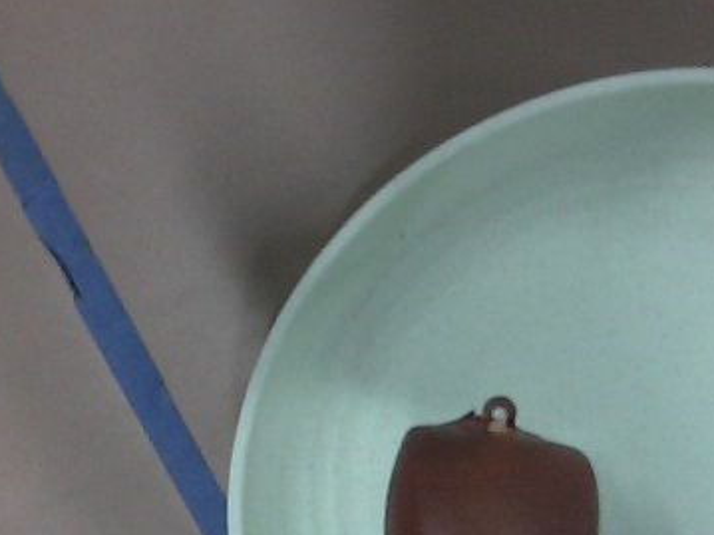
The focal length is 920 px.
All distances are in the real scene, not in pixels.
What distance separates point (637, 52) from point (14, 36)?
5.44 inches

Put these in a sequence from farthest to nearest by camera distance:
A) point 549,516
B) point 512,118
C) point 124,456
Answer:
point 124,456 → point 512,118 → point 549,516

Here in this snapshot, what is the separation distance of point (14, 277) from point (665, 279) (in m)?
0.153

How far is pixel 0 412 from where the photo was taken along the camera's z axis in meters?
0.230

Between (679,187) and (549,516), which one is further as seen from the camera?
(679,187)

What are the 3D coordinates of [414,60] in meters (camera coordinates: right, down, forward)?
(0.013, -0.046, 0.210)

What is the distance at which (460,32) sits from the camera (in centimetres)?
20.8

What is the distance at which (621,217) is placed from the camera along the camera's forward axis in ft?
0.693

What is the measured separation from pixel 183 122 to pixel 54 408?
0.077 m

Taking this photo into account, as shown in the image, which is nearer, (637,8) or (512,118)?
(512,118)

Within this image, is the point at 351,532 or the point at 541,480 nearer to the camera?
the point at 541,480

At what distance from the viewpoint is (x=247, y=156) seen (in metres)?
0.215

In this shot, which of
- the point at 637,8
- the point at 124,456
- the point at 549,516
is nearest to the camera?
the point at 549,516

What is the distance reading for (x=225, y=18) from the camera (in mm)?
210

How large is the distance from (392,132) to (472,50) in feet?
0.083

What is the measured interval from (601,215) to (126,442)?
128 mm

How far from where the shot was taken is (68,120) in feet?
0.708

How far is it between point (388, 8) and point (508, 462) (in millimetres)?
110

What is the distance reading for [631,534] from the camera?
8.91 inches

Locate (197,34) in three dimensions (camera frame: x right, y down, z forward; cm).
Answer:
(-3.5, -5.1, 21.1)

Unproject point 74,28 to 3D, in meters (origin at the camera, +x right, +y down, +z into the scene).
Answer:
(-0.062, -0.052, 0.212)

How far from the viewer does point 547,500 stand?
0.140 meters

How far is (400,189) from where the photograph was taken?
0.621 ft
